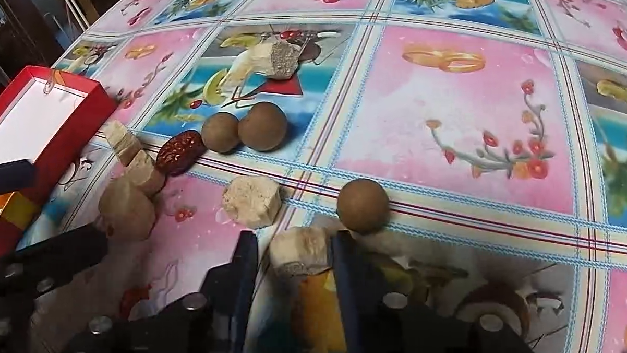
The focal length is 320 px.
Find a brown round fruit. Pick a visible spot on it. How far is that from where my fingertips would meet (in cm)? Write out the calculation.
Where the fingertips would meet: at (297, 245), depth: about 12.9 cm
Brown round fruit: at (363, 200), depth: about 11.5 cm
Ahead = object depth - fingertip depth = 11.5 - 12.9 = -1.4 cm
Right of the fingertips: about 2.4 cm
Down from the fingertips: about -2.0 cm
Total distance = sqrt(ahead^2 + right^2 + down^2) = sqrt((-1.4)^2 + 2.4^2 + (-2.0)^2) = 3.4 cm
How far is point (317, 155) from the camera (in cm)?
15.7
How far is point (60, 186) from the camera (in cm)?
19.8
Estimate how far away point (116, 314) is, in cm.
12.6
